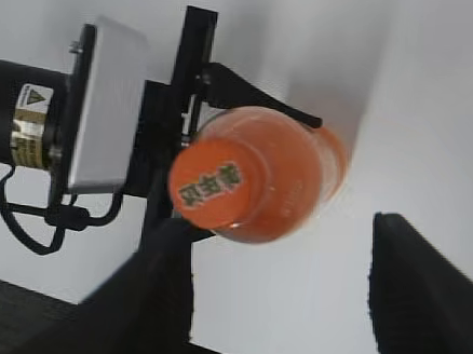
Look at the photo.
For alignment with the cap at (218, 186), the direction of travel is left.
